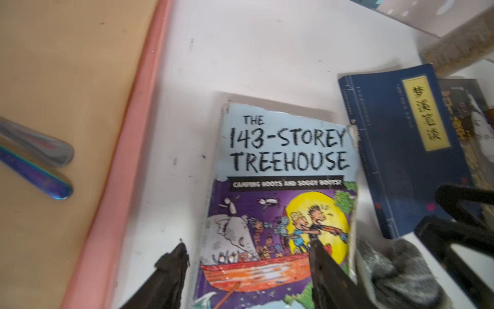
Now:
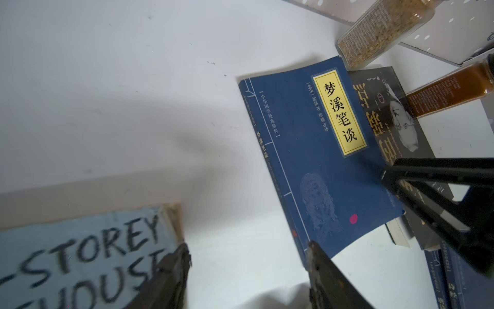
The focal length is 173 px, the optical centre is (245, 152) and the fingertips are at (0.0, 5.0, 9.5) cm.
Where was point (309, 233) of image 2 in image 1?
[392, 209]
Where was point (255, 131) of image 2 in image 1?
[349, 118]
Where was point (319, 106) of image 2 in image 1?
[406, 106]
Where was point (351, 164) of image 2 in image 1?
[433, 160]
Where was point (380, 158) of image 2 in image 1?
[463, 159]
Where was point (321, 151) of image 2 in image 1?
[406, 144]
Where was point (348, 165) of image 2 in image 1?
[430, 160]
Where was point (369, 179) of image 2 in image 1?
[448, 176]
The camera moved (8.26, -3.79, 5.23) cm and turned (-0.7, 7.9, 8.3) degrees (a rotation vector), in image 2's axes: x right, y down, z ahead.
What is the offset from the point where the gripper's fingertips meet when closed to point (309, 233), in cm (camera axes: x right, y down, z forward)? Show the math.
Same point in image 1: (392, 209)
Lens distortion: small
Without the rotation = (392, 209) rotated by (0.7, -7.9, -8.3) degrees = (360, 183)
Disparity in x = 360 − 309 = 51 px
Pixels from centre = 360 − 245 = 115 px
Depth = (focal length × move right − pixels from centre × move ahead) ÷ disparity = (173 × 8.26 − 115 × 5.23) ÷ 51 = (1428.98 − 601.45) ÷ 51 = 827.53 ÷ 51 = 16.2 cm
Right of the camera ≈ 6.0 cm
Down from the camera ≈ 7.2 cm
Offset = (right, down, depth) − fingertips = (6.0, 7.2, 16.2) − (0.0, 5.0, 9.5) = (6.0, 2.2, 6.7) cm
If I closed now, would that point be between the fingertips? no
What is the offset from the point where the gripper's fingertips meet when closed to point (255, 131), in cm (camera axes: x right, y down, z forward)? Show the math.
Same point in image 1: (349, 118)
Lens distortion: small
Without the rotation = (349, 118) rotated by (0.7, -7.9, -8.3) degrees = (314, 106)
Disparity in x = 314 − 255 = 59 px
Pixels from centre = 314 − 245 = 69 px
Depth = (focal length × move right − pixels from centre × move ahead) ÷ disparity = (173 × 8.26 − 69 × 5.23) ÷ 59 = (1428.98 − 360.87) ÷ 59 = 1068.11 ÷ 59 = 18.1 cm
Right of the camera ≈ 1.0 cm
Down from the camera ≈ -2.0 cm
Offset = (right, down, depth) − fingertips = (1.0, -2.0, 18.1) − (0.0, 5.0, 9.5) = (1.0, -7.0, 8.6) cm
If I closed now, would that point be between the fingertips? no
